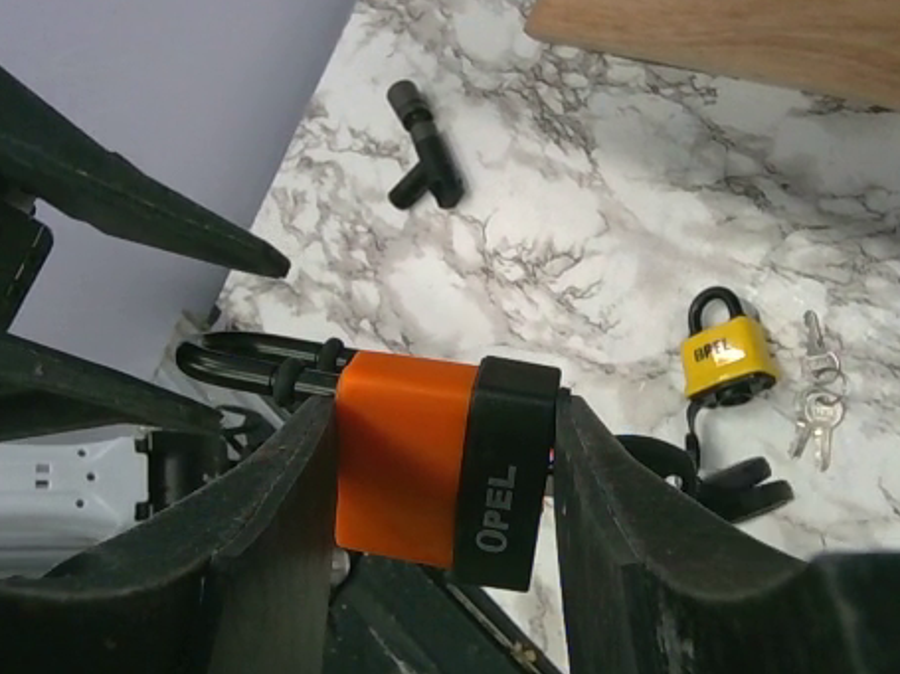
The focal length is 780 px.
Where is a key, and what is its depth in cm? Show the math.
Position in the image: (823, 370)
Endpoints: (821, 327), (821, 382)
Size in pixels = 382 - 327 = 55 px
True size ≈ 3.0 cm
Distance from the camera = focal length * true size / size in pixels = 780 * 3.0 / 55 = 42.5 cm
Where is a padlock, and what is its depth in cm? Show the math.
Position in the image: (726, 360)
Endpoints: (729, 291), (729, 404)
Size in pixels = 404 - 291 = 113 px
True size ≈ 6.5 cm
Distance from the camera = focal length * true size / size in pixels = 780 * 6.5 / 113 = 44.9 cm
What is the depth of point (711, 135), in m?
0.484
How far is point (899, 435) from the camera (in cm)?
38.0
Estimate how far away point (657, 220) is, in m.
0.495
